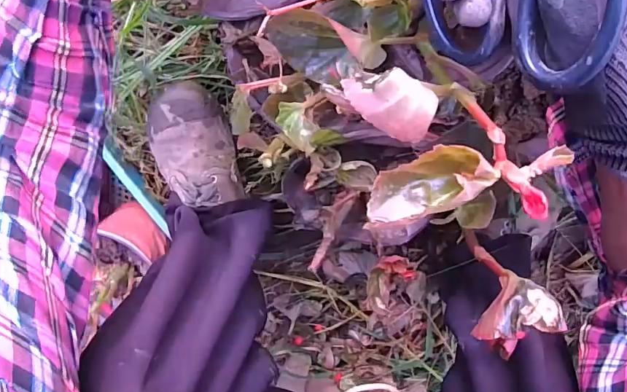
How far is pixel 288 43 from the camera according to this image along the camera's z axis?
28.8 cm

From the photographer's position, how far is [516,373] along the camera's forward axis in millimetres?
249

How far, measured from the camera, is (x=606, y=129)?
0.169 meters

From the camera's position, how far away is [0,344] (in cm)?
15.4

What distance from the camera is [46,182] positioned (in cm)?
20.6

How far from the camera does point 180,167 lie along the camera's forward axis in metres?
0.460

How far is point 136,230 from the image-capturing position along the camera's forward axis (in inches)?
19.40

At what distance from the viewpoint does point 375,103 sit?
17.8 cm

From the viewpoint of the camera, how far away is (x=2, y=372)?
146 millimetres
